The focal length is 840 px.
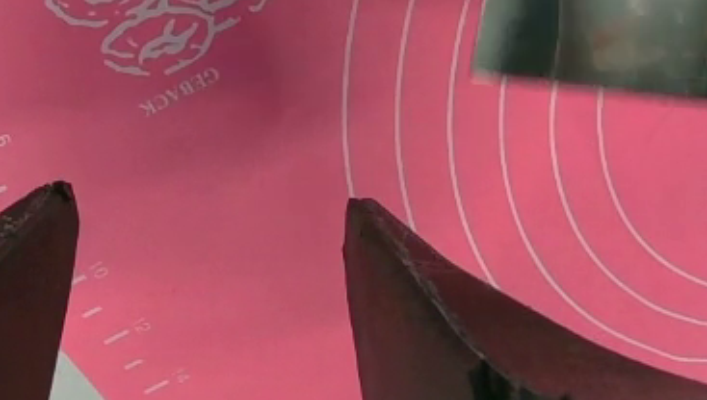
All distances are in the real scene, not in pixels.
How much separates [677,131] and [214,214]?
0.359 feet

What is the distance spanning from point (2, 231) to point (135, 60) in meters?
0.058

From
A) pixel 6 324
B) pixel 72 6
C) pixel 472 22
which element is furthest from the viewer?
pixel 472 22

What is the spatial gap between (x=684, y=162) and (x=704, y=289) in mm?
42

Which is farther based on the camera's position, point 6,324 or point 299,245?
point 299,245

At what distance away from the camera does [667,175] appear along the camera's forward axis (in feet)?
0.695

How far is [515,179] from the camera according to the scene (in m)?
0.201

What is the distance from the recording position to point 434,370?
86 millimetres

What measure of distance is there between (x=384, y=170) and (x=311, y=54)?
3.4 cm

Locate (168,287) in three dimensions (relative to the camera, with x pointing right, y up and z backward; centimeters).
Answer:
(-4.3, -2.0, -19.2)

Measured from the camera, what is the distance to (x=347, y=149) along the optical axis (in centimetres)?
18.5

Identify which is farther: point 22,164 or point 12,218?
point 22,164

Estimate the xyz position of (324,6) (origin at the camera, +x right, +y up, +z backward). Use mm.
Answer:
(-6, 39, -166)

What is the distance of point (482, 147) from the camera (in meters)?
0.194

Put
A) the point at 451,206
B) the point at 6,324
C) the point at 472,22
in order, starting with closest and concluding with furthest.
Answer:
1. the point at 6,324
2. the point at 472,22
3. the point at 451,206

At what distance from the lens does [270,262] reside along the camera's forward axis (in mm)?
196

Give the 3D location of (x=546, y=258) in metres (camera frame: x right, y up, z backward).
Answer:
(0.046, -0.014, -0.216)

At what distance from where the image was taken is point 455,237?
0.206 meters

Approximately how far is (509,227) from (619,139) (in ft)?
0.106

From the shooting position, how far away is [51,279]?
0.130 m

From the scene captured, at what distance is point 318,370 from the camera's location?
0.715 feet

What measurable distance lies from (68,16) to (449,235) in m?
0.103

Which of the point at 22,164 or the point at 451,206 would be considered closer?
the point at 22,164
